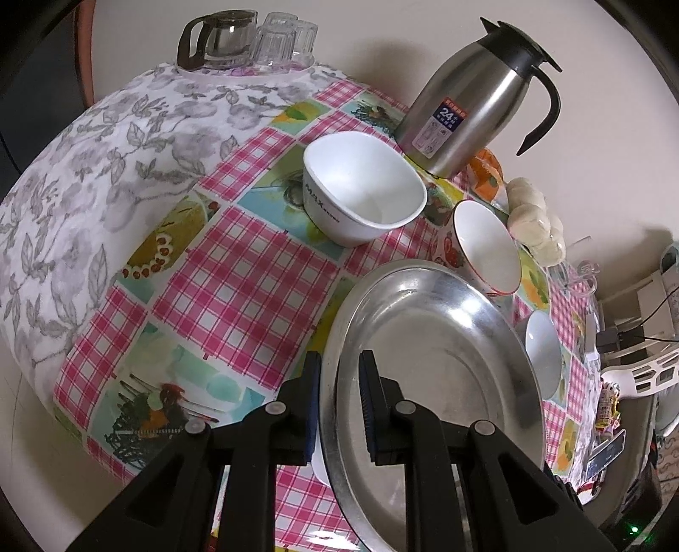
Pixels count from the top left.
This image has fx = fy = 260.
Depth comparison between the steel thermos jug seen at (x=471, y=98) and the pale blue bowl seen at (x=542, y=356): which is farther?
The pale blue bowl.
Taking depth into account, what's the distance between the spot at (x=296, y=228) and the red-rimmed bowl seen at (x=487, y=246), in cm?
23.2 cm.
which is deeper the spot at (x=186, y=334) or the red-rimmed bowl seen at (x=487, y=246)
The red-rimmed bowl seen at (x=487, y=246).
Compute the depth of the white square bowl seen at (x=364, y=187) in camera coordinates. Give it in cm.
27.0 cm.
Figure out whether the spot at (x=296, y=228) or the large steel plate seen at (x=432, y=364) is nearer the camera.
The large steel plate seen at (x=432, y=364).
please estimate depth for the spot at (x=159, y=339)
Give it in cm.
16.5 cm.
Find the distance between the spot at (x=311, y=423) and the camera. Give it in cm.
7.6 cm.
